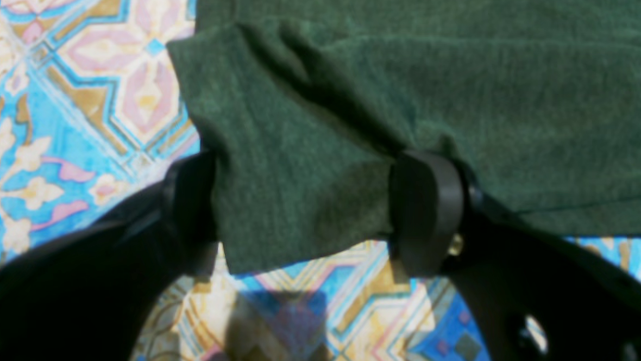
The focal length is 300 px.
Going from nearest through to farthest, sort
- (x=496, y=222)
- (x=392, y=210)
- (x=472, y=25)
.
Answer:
1. (x=496, y=222)
2. (x=392, y=210)
3. (x=472, y=25)

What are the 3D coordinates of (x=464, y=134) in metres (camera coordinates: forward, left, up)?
(0.114, -0.055, 0.018)

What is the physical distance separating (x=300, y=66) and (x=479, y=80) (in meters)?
0.070

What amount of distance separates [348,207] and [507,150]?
64mm

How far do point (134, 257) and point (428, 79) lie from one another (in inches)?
4.39

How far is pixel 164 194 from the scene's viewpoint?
0.075m

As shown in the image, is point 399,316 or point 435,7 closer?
point 399,316

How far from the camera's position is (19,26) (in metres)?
0.139

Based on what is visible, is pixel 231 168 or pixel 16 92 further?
pixel 16 92

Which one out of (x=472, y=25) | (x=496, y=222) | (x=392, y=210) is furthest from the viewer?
(x=472, y=25)

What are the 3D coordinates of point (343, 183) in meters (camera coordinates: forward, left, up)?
(0.105, -0.008, -0.001)

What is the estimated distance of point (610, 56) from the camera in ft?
0.381

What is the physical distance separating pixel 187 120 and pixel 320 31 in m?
0.067

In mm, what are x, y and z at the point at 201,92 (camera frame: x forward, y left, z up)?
(111, 44, 33)

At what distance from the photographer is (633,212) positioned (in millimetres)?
107

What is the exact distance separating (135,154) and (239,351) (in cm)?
8.9

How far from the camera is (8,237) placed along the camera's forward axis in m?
0.113

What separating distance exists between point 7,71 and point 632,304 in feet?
0.732

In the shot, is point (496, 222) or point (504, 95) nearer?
point (496, 222)

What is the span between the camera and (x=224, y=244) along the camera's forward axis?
9.8cm

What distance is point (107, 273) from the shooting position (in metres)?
0.061

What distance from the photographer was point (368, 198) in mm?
104

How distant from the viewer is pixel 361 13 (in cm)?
14.1
